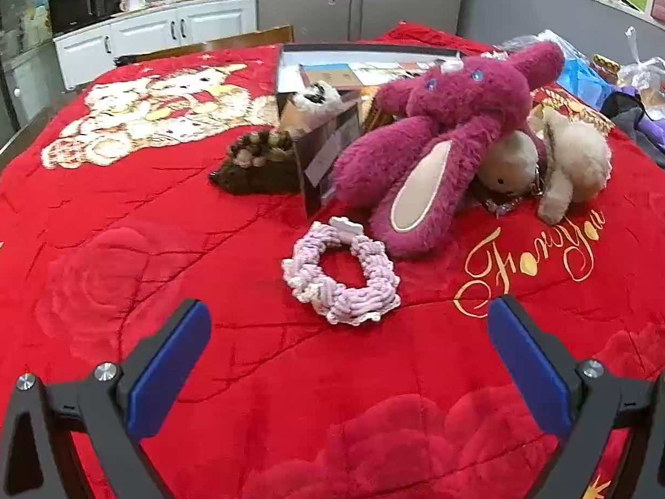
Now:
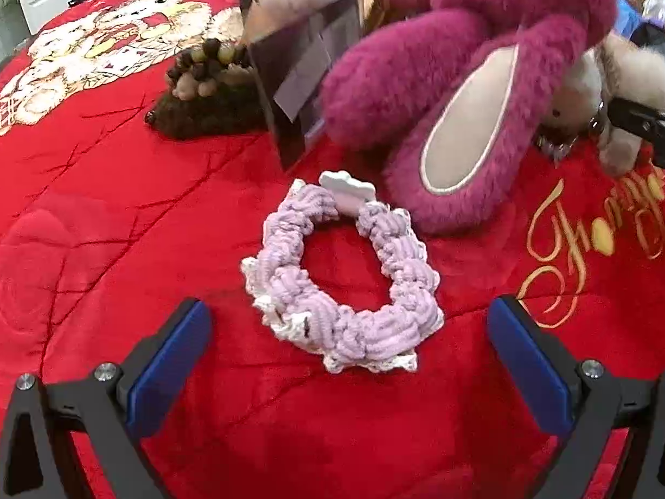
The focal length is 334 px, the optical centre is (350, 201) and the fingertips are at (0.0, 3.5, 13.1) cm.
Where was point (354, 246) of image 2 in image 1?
[348, 261]
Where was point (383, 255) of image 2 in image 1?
[364, 264]
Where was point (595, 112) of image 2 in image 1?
[532, 178]
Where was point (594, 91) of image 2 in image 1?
[529, 162]
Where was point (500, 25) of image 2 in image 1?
[445, 125]
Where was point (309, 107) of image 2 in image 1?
[325, 179]
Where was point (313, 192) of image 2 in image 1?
[326, 228]
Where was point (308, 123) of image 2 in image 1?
[325, 188]
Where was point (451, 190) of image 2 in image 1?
[408, 229]
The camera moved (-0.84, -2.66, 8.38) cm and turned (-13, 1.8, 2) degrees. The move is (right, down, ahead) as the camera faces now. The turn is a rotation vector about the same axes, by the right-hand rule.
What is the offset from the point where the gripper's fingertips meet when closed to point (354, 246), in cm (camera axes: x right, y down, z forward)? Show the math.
Match in image 1: (348, 261)
Lens distortion: small
With the camera's turn undone = (348, 261) rotated by (13, -1.8, -2) degrees = (338, 185)
Shift in y = 185 − 246 = -61 px
Pixels from centre = 185 − 201 = -16 px
Depth = (focal length × move down − pixels from centre × move ahead) ÷ shift = (334 × (-2.66) − (-16) × 8.38) ÷ (-61) = (-888.44 − (-134.08)) ÷ (-61) = -754.36 ÷ (-61) = 12.4 cm
Right of the camera = (x − centre x) × depth ÷ focal length = (354 − 350) × 12.4 ÷ 334 = 0.1 cm
Down from the camera = (y − centre y) × depth ÷ focal length = (246 − 201) × 12.4 ÷ 334 = 1.7 cm
From the fingertips = (right, down, depth) − fingertips = (0.1, 1.7, 12.4) − (0.0, 3.5, 13.1) = (0.1, -1.8, -0.7) cm
Between the fingers? no
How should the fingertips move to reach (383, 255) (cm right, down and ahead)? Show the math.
Match in image 1: (364, 264)
Lens distortion: small
With the camera's turn undone = (364, 264) rotated by (13, -1.8, -2) degrees = (354, 187)
Shift in y = 187 − 255 = -68 px
Pixels from centre = 187 − 201 = -14 px
Depth = (focal length × move down − pixels from centre × move ahead) ÷ shift = (334 × (-2.66) − (-14) × 8.38) ÷ (-68) = (-888.44 − (-117.32)) ÷ (-68) = -771.12 ÷ (-68) = 11.3 cm
Right of the camera = (x − centre x) × depth ÷ focal length = (383 − 350) × 11.3 ÷ 334 = 1.1 cm
Down from the camera = (y − centre y) × depth ÷ focal length = (255 − 201) × 11.3 ÷ 334 = 1.8 cm
From the fingertips = (right, down, depth) − fingertips = (1.1, 1.8, 11.3) − (0.0, 3.5, 13.1) = (1.1, -1.7, -1.8) cm
Between the fingers? no
